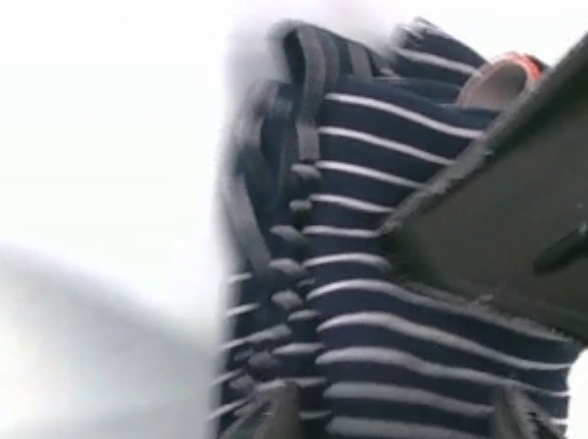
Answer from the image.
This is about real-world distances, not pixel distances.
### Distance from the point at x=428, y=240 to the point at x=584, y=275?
About 3.1 centimeters.

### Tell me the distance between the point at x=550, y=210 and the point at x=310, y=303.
About 4.9 centimeters.

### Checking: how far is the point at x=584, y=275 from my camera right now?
About 12.5 centimeters.

